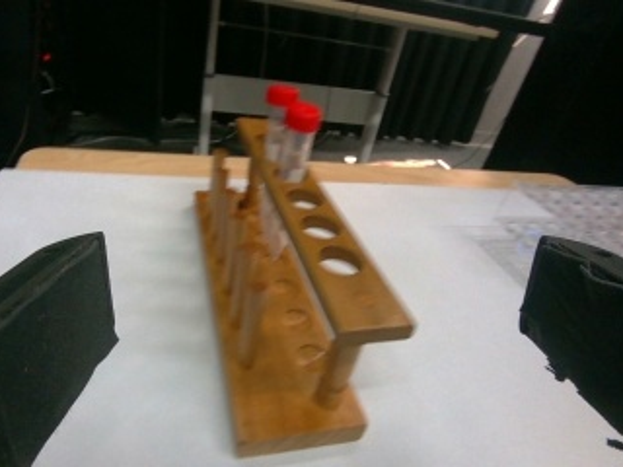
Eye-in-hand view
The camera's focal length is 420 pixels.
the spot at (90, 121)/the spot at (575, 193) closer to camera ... the spot at (575, 193)
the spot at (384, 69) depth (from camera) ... 1.80 m
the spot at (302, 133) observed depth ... 0.25 m
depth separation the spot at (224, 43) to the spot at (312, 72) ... 0.29 m
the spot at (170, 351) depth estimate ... 0.24 m
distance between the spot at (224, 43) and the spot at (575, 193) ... 1.72 m
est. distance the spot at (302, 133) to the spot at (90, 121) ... 2.02 m
